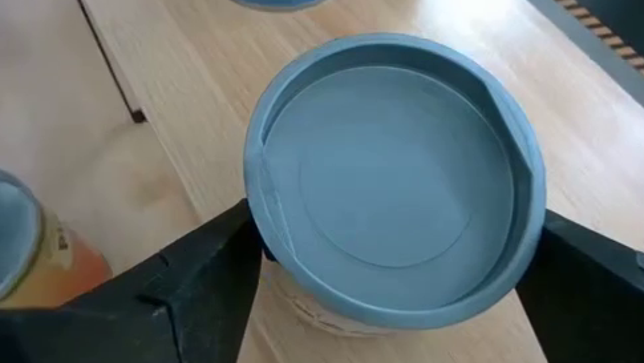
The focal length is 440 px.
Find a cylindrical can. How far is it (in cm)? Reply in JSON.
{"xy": [395, 198], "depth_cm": 9.6}
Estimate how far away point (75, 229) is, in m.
0.274
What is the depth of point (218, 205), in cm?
14.8
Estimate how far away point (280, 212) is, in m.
0.091
